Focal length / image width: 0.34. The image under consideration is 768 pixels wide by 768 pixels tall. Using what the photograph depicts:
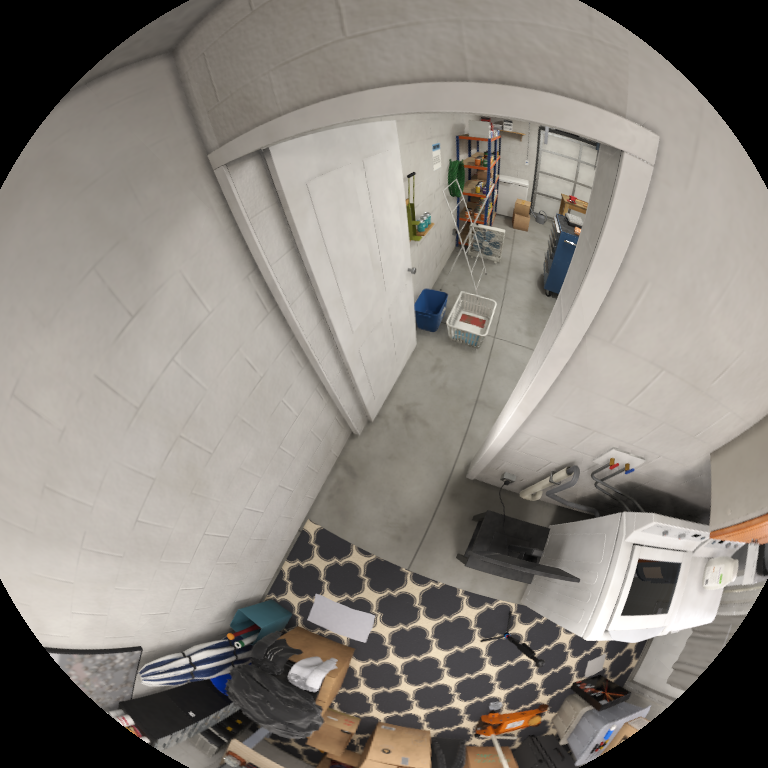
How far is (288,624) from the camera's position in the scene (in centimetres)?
132.4

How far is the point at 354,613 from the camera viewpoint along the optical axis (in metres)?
1.375

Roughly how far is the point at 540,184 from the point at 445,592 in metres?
6.759

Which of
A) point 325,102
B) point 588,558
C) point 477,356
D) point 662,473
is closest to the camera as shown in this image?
point 325,102

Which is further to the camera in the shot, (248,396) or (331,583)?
(331,583)

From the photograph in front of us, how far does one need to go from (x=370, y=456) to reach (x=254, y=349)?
137.2 cm

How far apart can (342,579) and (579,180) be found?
7.237 m

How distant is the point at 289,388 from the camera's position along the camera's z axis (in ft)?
4.181

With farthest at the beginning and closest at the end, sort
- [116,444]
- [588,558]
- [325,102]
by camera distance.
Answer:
1. [588,558]
2. [116,444]
3. [325,102]

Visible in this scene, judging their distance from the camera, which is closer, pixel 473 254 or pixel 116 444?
pixel 116 444

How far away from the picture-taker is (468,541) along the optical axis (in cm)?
158.9

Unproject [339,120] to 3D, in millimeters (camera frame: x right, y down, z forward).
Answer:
(-86, -512, 312)

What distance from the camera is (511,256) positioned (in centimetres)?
335.8

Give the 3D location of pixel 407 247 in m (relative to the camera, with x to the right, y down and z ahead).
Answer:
(0.165, -0.959, 1.646)

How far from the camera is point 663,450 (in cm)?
57.3

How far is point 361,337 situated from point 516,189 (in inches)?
192.65

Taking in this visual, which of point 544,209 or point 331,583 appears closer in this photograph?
point 331,583

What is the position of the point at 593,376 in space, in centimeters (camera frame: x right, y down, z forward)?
(59.3, -2.1, 56.7)

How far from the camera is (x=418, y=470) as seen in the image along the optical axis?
6.378 ft

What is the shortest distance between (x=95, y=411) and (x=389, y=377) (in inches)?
78.75

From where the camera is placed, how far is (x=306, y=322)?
111.9 cm

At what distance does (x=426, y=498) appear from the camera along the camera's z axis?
71.51 inches

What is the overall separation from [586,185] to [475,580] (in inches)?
263.06
